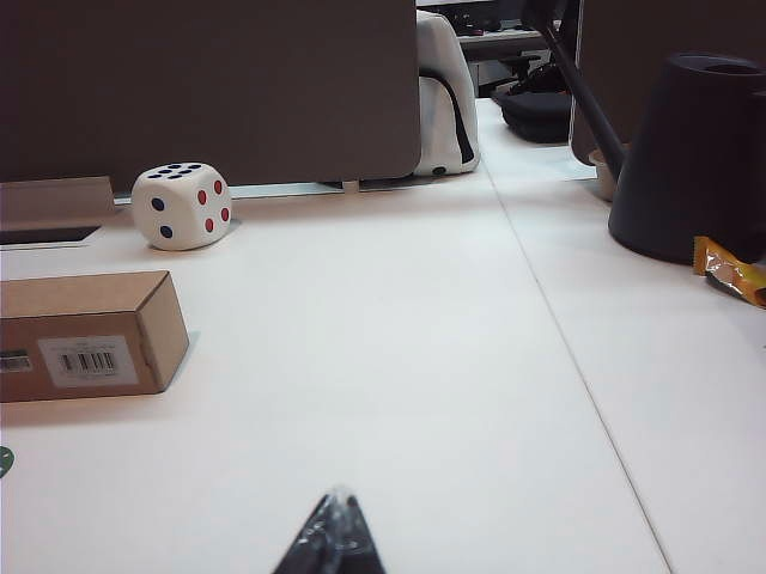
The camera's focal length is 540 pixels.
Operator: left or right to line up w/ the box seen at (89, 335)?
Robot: left
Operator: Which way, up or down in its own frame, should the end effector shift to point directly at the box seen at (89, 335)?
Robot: down
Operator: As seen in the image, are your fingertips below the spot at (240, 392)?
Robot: yes
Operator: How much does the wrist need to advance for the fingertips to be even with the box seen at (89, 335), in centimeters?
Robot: 22.6
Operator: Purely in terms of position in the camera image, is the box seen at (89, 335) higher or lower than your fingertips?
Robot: higher
